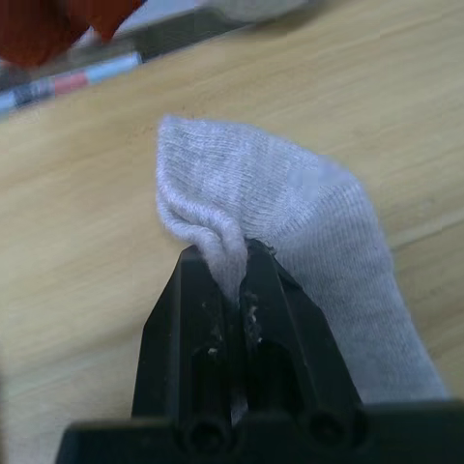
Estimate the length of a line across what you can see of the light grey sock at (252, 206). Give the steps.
Physical size ≈ 8.4 cm
Opposite edges: (159, 135), (415, 332)
Apparent size = √((415 − 159)² + (332 − 135)²) = 323 px
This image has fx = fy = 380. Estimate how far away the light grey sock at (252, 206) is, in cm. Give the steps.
Distance from the camera = focal length × physical size ÷ apparent size = 380 × 8.4 ÷ 323 = 9.9 cm
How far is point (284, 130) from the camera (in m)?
0.14
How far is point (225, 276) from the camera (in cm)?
8.7
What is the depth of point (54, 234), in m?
0.13
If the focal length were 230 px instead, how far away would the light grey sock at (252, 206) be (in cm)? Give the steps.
Distance from the camera = focal length × physical size ÷ apparent size = 230 × 8.4 ÷ 323 = 6.0 cm
